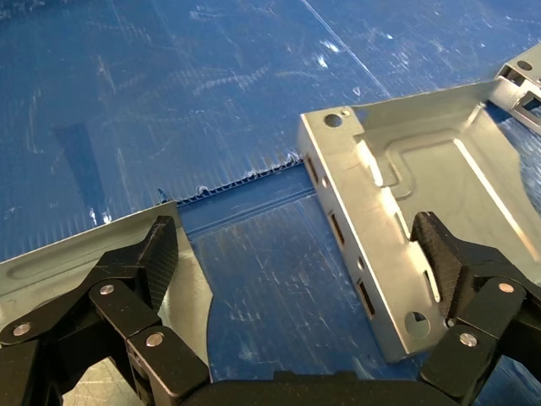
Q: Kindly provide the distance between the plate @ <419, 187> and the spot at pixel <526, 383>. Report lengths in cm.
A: 9.2
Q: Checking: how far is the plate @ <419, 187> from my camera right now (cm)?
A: 18.3
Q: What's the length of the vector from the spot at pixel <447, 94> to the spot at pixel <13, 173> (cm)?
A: 22.3
